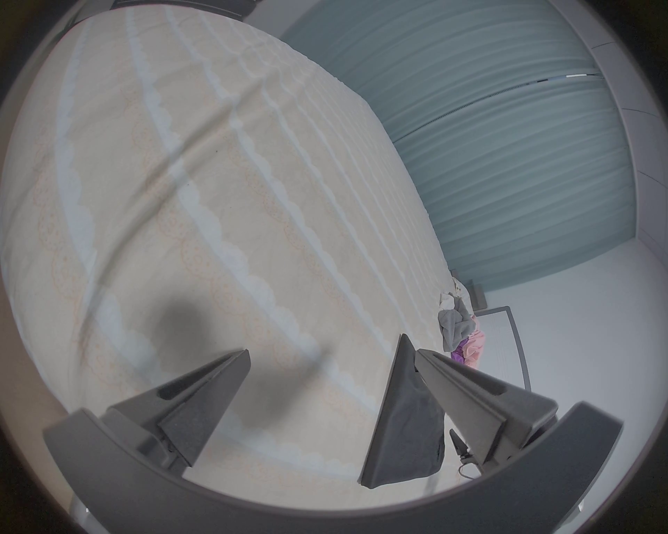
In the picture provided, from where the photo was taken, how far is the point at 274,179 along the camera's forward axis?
0.503 feet

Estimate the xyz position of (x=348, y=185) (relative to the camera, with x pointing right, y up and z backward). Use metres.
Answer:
(0.024, 0.129, -0.269)

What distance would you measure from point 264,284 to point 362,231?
6.86 inches

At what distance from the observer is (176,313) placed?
7.5 centimetres

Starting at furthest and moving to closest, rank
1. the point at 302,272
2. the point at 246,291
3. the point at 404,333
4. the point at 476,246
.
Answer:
the point at 476,246 > the point at 404,333 > the point at 302,272 > the point at 246,291

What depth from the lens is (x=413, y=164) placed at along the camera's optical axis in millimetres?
1274

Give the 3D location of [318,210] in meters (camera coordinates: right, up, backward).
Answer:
(-0.016, 0.062, -0.192)

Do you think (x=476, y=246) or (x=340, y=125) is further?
(x=476, y=246)

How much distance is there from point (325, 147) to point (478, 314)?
6.073 ft

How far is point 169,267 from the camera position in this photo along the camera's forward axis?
7.7 centimetres

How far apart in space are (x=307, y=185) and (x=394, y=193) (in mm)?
391

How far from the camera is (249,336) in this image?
103 millimetres

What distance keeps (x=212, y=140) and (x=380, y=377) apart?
0.974ft

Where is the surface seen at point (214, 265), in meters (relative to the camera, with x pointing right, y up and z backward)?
(-0.073, 0.001, -0.098)

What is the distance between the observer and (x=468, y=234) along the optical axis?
4.466 ft

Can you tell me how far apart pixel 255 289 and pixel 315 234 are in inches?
3.37

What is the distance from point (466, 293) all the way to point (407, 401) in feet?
4.574

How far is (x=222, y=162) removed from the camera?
0.377ft

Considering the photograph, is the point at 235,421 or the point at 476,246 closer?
the point at 235,421

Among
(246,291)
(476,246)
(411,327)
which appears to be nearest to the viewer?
(246,291)

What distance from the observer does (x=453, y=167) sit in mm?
1148

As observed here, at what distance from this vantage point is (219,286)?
9.7 cm

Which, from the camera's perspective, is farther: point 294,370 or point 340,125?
point 340,125
